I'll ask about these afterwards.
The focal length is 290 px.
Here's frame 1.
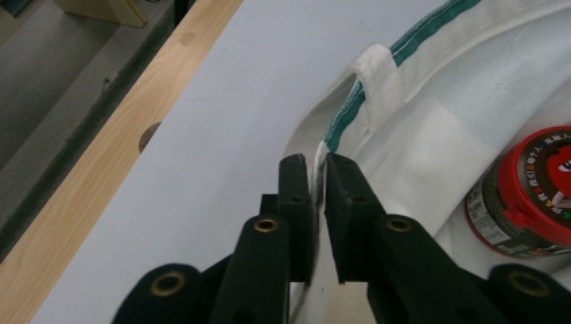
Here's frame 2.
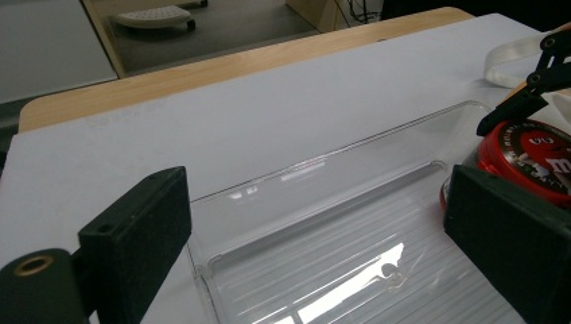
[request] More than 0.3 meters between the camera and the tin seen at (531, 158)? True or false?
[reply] false
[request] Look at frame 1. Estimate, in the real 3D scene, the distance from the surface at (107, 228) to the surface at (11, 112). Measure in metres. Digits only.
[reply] 1.467
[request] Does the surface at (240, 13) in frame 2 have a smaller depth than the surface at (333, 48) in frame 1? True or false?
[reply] false
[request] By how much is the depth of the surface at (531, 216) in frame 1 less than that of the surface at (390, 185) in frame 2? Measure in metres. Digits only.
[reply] 0.130
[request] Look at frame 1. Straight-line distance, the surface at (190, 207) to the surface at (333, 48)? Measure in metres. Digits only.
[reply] 0.218
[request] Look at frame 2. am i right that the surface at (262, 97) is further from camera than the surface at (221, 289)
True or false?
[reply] true
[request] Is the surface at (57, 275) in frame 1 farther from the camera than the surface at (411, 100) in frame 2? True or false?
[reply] false
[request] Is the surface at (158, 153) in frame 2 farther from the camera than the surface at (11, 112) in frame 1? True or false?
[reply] false
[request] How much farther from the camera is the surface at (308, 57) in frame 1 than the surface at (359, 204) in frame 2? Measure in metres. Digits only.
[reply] 0.047
